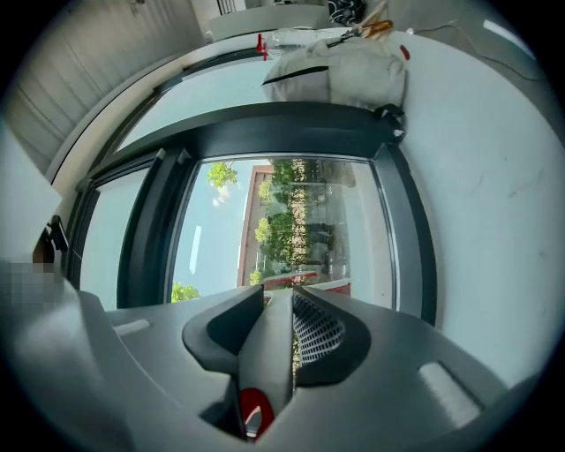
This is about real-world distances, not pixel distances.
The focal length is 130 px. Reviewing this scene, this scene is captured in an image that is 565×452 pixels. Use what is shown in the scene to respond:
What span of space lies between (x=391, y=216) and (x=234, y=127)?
0.455 m

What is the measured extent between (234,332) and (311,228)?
0.309m

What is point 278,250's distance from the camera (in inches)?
13.28

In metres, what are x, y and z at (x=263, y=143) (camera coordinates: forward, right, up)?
(0.332, -0.048, 0.214)

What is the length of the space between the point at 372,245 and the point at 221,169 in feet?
1.656

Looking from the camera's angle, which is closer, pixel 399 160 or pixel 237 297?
pixel 237 297

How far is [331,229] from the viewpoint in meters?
0.344

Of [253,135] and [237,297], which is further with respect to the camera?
[253,135]

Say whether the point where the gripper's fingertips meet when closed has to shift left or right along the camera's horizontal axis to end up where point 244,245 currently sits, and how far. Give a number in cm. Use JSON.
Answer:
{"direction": "left", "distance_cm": 8.8}

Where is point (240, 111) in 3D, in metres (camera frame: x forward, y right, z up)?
(0.270, -0.102, 0.277)

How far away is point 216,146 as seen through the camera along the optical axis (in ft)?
1.096

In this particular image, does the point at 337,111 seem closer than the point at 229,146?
Yes

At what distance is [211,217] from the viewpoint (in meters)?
0.362

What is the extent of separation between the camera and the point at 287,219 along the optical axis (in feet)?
1.172

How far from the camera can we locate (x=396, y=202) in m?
0.260

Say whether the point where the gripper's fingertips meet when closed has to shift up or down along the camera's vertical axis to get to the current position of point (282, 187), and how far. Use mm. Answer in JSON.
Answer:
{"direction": "up", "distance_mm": 152}

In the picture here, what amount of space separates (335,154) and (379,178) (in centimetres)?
15.0

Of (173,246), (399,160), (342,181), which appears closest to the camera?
(399,160)

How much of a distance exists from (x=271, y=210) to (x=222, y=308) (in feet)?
1.028

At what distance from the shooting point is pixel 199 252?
33.3cm

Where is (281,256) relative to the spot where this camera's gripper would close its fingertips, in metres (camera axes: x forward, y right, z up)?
(0.227, 0.007, -0.036)

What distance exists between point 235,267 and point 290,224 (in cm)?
18.6

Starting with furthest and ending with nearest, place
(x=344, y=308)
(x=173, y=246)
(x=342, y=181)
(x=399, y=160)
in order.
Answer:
1. (x=342, y=181)
2. (x=173, y=246)
3. (x=399, y=160)
4. (x=344, y=308)

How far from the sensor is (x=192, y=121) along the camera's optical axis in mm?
280

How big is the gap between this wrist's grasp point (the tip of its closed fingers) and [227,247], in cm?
27.1

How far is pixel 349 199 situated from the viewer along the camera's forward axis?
35.9 centimetres

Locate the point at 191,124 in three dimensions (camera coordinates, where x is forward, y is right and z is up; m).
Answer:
(0.274, -0.246, 0.265)
